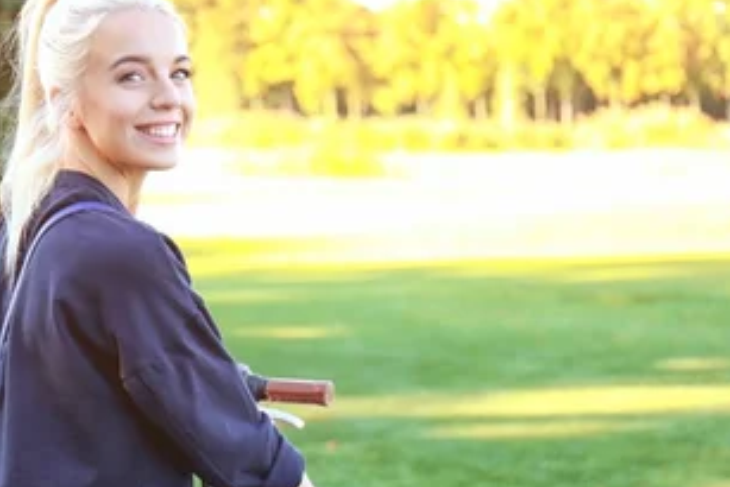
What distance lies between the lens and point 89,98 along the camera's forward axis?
2.40 meters

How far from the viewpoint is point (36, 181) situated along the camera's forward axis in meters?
2.42

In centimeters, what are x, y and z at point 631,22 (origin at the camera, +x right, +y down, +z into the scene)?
(762, -633, 5422)

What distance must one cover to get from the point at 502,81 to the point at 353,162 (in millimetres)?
14211

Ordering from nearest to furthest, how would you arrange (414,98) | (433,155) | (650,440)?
(650,440)
(433,155)
(414,98)

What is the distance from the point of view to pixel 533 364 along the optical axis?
47.5ft

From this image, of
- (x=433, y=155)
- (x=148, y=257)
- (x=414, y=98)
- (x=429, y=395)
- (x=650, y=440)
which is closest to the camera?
(x=148, y=257)

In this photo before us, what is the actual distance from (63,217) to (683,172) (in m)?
39.3

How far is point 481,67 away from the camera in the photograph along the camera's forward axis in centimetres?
5835

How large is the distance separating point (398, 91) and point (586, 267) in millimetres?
38632

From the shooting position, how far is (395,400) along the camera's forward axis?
12715mm

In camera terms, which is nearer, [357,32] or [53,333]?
[53,333]

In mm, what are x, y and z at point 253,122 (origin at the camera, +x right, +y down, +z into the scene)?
(-3407, -3697, 57505)

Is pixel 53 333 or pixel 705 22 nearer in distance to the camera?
pixel 53 333

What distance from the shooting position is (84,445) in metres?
2.32

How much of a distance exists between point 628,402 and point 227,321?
6.43 metres

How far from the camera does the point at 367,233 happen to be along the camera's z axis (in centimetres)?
3062

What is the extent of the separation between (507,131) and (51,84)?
157ft

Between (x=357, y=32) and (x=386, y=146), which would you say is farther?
(x=357, y=32)

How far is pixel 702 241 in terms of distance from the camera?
2747 centimetres

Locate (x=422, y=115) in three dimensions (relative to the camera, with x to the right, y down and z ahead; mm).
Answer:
(1882, -4239, 62385)

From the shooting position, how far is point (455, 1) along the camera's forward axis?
59574 mm

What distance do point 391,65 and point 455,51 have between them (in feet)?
11.4
